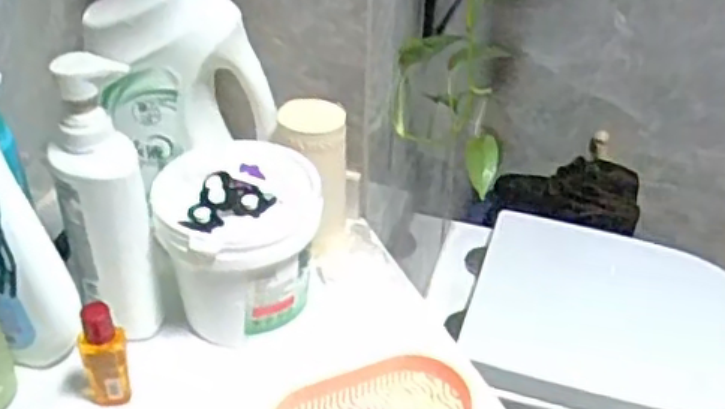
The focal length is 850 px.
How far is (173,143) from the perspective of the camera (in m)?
0.719

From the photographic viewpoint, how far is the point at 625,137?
1.571 meters

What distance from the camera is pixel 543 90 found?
5.113 ft

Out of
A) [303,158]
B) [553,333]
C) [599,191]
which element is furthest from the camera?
[599,191]

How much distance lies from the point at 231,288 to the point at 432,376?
0.543 feet

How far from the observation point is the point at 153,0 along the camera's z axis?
25.57 inches

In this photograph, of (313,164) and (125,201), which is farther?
(313,164)

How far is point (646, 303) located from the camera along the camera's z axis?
4.478 ft

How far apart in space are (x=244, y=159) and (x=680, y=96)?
1.083 meters

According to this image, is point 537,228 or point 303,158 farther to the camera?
point 537,228

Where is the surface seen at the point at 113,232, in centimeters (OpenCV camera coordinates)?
(-18.5, 2.1, 63.1)

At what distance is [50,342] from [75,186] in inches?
5.23

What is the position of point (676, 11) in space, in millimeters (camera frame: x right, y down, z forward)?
(532, -328, 1434)

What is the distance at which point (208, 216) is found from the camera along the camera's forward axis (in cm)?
62.8

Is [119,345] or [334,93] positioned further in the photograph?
[334,93]

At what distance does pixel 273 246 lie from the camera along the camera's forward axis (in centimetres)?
62.6

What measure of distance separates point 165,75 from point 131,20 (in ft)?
0.163

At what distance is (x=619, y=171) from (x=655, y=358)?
1.247 feet

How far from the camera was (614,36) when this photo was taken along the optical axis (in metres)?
1.488

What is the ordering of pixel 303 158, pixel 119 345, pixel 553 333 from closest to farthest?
pixel 119 345 < pixel 303 158 < pixel 553 333

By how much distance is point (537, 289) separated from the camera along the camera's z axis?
1364 millimetres

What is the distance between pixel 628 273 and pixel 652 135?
333 mm

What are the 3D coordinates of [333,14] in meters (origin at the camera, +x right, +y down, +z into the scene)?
(-0.025, -0.161, 0.716)
